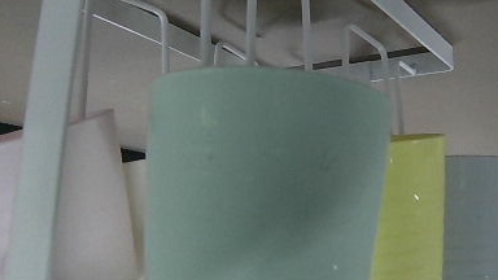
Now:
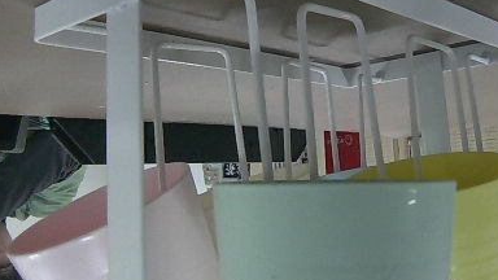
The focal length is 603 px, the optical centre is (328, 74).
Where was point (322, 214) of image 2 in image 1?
[268, 95]
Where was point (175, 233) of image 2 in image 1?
[92, 165]
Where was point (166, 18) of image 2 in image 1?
out of view
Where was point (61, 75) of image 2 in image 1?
out of view
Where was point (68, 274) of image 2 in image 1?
out of view
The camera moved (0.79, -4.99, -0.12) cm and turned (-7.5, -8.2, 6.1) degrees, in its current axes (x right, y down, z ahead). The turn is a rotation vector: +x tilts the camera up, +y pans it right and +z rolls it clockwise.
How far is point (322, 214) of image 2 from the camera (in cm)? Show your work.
Same point in image 1: (268, 95)
Lens distortion: small
Corrected for the turn = (268, 95) rotated by (7.5, 8.2, -6.1) degrees = (353, 18)
Shift in y = 18 - 214 = -196 px
Pixels from centre = 18 - 74 = -56 px
Depth = (focal length · move down - pixels from centre · move ahead) / shift = (603 · (-4.99) - (-56) · (-0.12)) / (-196) = (-3008.97 - 6.72) / (-196) = -3015.69 / (-196) = 15.4 cm
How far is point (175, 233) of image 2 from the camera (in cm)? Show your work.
Same point in image 1: (92, 165)
Lens distortion: small
Corrected for the turn = (92, 165) rotated by (7.5, 8.2, -6.1) degrees = (195, 102)
Shift in y = 102 - 233 = -131 px
Pixels from centre = 102 - 74 = 28 px
Depth = (focal length · move down - pixels from centre · move ahead) / shift = (603 · (-4.99) - 28 · (-0.12)) / (-131) = (-3008.97 - (-3.36)) / (-131) = -3005.61 / (-131) = 22.9 cm
